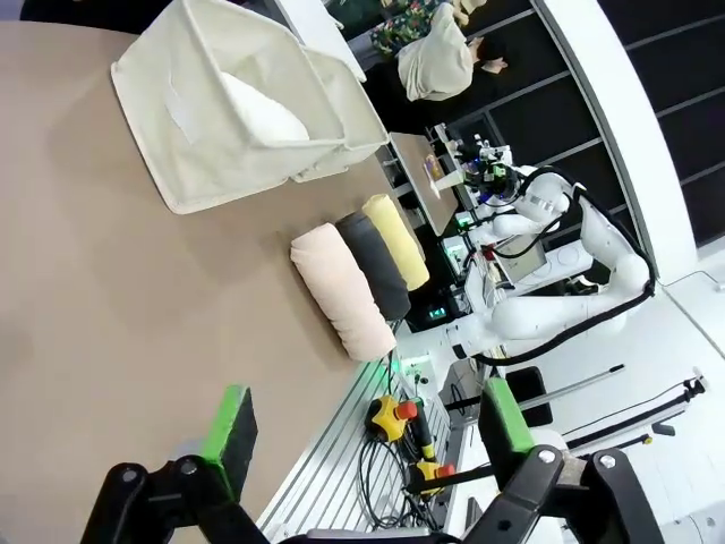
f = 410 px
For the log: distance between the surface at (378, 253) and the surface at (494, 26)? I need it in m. Close to 4.334 m.
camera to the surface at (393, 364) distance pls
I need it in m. The surface at (393, 364) sits about 1.066 m away.
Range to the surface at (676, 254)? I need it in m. Roughly 3.512 m.
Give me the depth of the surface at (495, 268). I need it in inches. Looks like 118.7 in.
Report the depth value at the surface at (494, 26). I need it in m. Depth: 3.770 m.
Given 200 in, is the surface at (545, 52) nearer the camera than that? yes
